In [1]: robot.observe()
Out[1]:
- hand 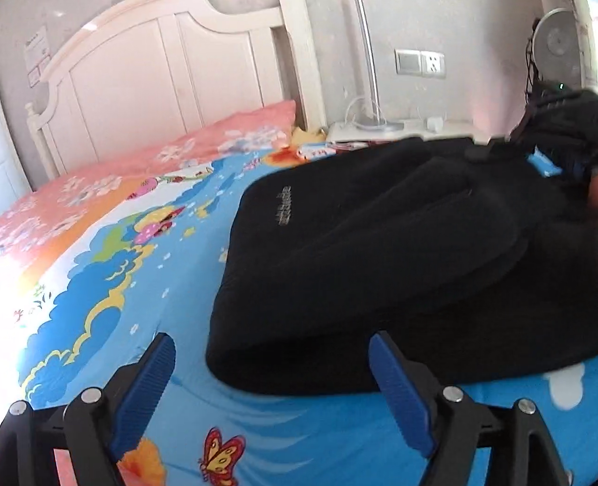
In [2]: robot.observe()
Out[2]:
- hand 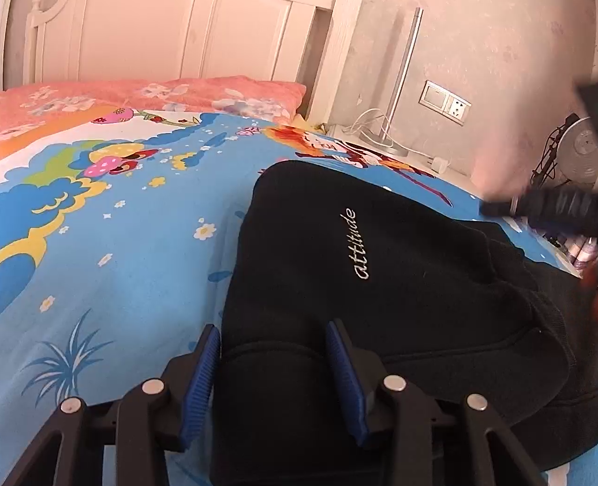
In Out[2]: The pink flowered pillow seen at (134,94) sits 586 mm from the camera.
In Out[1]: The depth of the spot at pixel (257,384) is 170 mm.
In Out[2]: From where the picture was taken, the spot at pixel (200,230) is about 209 mm away.
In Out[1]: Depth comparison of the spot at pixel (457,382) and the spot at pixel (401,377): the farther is the spot at pixel (457,382).
